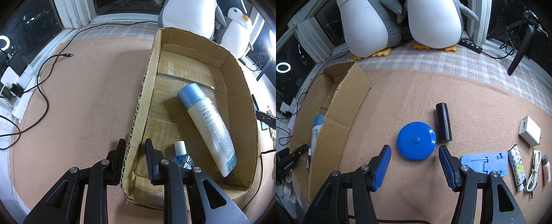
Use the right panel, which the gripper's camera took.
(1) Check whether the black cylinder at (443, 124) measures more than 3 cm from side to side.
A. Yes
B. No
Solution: B
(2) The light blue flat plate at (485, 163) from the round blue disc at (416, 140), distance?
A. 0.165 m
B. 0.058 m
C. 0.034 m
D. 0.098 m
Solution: D
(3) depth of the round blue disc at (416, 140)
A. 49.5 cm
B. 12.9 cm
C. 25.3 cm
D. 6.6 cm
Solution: B
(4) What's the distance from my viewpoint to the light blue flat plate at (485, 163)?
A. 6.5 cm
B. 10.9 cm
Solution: B
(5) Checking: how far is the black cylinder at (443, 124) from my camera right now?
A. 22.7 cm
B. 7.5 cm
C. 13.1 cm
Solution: C
